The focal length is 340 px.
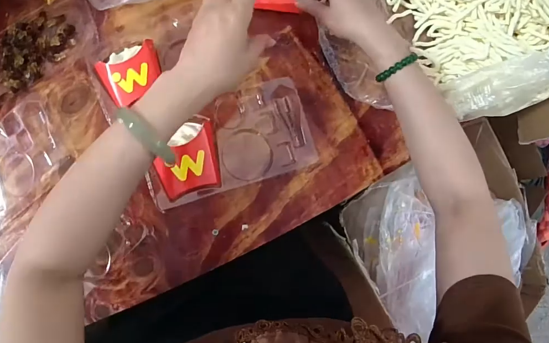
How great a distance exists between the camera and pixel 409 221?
0.70 meters

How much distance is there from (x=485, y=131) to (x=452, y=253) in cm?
55.2

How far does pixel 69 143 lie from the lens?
368 millimetres

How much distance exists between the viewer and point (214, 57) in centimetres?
27.4

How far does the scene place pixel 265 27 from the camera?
436 millimetres

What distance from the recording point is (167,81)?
0.28m

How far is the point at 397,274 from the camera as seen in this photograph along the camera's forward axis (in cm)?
69.0

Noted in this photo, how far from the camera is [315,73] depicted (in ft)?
1.42

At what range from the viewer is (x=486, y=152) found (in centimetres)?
71.5

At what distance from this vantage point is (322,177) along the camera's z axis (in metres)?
0.42

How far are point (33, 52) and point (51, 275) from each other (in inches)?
12.91

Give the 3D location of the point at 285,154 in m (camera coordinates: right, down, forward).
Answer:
(0.013, -0.021, 0.402)

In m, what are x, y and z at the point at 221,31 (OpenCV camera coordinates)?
(-0.044, -0.121, 0.272)

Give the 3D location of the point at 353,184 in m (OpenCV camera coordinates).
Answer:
(0.101, 0.017, 0.428)
